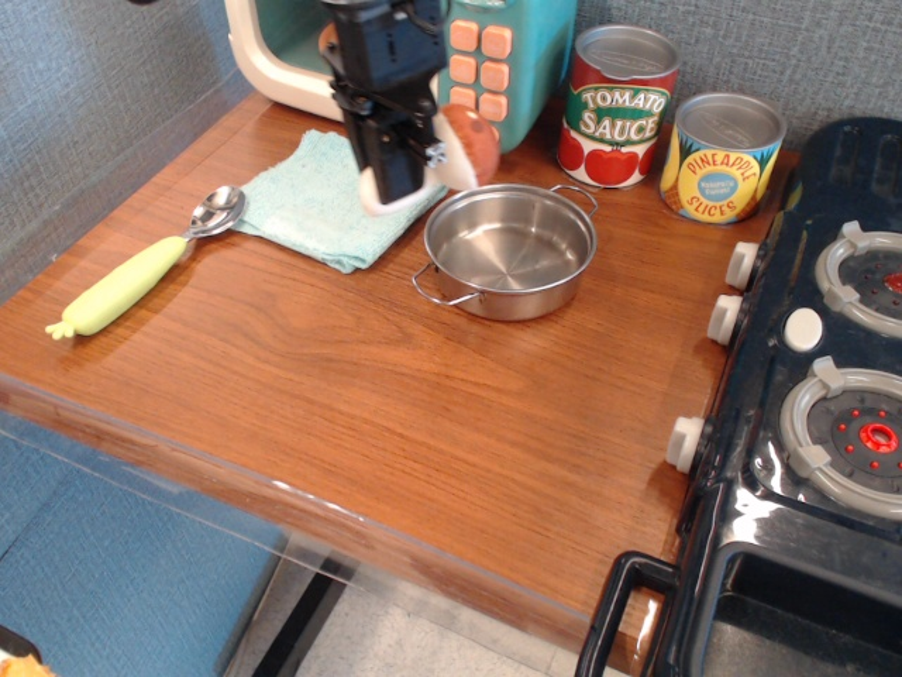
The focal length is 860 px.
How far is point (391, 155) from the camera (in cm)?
43.2
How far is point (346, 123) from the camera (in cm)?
45.0
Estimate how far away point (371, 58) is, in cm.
40.5
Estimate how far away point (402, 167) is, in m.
0.451
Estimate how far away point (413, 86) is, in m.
0.413
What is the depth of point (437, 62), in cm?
42.7
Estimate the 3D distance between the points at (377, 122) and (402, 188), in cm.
4.6
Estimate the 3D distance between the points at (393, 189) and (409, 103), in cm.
6.4
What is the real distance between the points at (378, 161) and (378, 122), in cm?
2.2
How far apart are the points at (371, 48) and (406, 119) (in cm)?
3.9
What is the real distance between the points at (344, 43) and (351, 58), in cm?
0.8
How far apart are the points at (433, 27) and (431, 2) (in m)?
0.012
